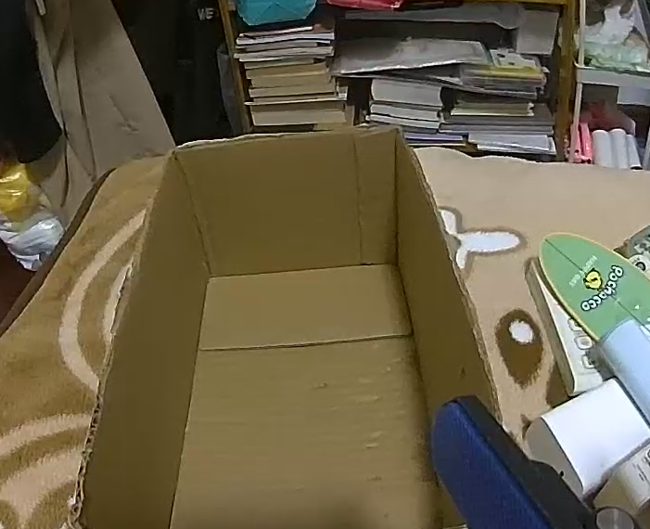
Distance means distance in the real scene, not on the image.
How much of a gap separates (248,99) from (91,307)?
0.781 metres

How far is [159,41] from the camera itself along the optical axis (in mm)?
1074

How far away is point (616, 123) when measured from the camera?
1.153 meters

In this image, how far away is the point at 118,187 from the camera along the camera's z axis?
2.039ft

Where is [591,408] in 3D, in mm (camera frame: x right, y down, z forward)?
(149, 78, 284)

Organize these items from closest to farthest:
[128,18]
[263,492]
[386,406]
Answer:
[263,492] → [386,406] → [128,18]

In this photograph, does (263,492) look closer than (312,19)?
Yes

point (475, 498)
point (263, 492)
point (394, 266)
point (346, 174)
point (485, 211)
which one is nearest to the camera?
point (475, 498)

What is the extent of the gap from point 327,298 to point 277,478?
0.132 m

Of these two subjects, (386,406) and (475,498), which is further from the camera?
(386,406)

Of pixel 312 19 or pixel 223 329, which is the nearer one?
pixel 223 329

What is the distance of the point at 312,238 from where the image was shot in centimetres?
38.2

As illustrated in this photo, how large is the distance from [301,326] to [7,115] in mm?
806

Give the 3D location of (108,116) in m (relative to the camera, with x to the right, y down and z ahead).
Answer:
(-0.414, -0.290, 1.033)

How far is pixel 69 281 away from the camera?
45.5 cm

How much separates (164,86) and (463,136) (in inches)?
24.62

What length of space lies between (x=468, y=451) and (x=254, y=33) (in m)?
1.040

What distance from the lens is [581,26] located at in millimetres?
947

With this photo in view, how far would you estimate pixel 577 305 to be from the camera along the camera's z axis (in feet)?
1.125

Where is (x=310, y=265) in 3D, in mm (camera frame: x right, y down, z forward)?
(-10, 1, 397)

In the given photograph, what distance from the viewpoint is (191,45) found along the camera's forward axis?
1114 mm

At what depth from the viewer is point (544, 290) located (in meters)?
0.363

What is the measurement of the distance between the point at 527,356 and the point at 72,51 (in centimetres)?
94.3
